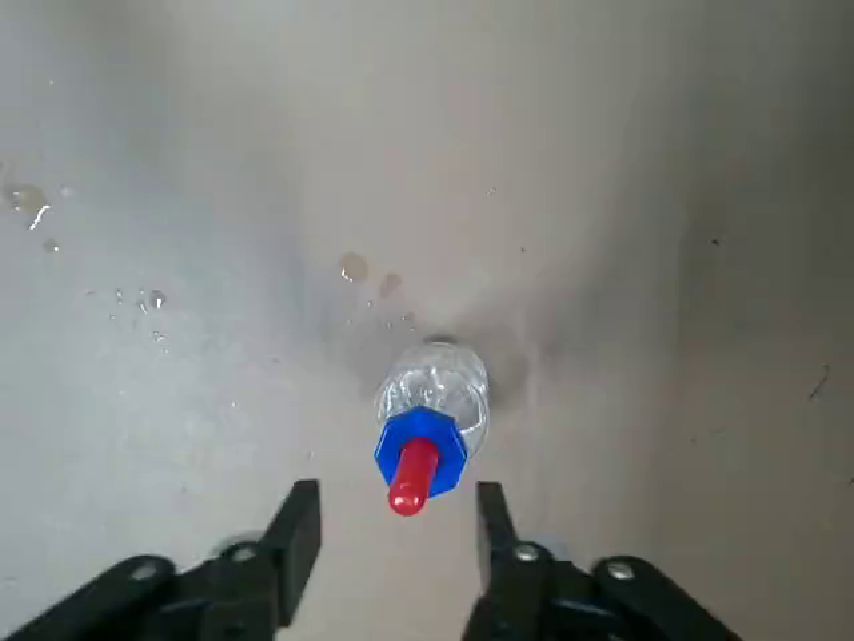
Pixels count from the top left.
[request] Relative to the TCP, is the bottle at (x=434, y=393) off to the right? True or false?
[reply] true
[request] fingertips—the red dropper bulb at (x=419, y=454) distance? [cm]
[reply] 3.9 cm
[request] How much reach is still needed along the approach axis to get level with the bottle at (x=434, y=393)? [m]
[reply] 0.083 m
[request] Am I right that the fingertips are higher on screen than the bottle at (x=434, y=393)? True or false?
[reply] false
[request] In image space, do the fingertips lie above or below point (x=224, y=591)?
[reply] above
